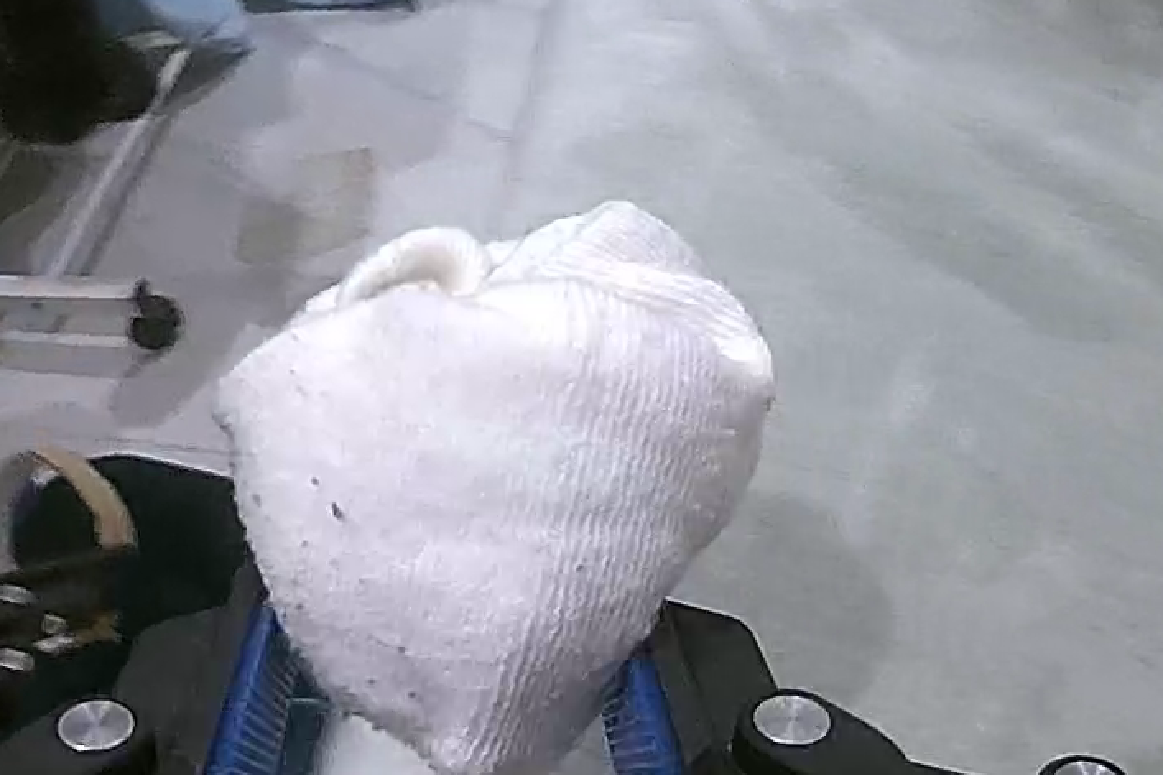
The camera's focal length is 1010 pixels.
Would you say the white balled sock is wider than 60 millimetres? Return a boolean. false
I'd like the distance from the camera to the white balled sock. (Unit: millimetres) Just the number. 94
